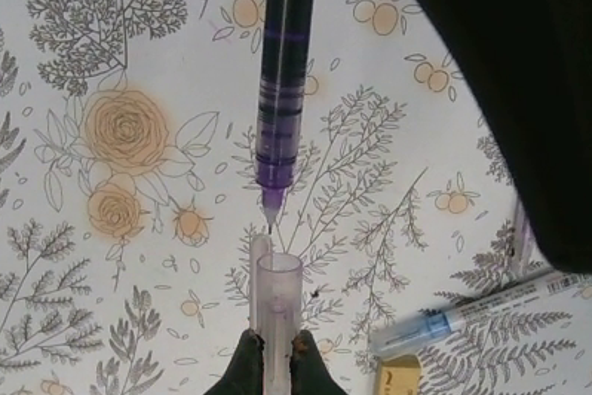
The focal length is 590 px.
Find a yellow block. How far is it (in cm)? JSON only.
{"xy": [399, 373], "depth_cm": 31.9}
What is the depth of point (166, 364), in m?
0.332
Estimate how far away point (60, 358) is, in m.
0.330
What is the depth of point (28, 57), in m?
0.261
